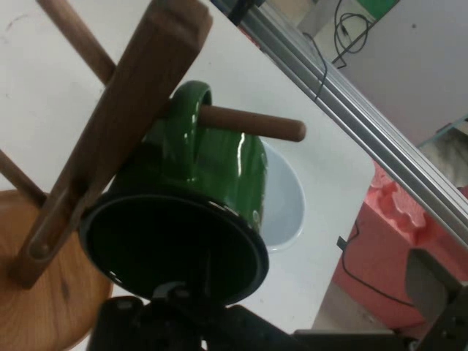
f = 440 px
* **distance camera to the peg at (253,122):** 19 centimetres.
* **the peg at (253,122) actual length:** 5 centimetres.
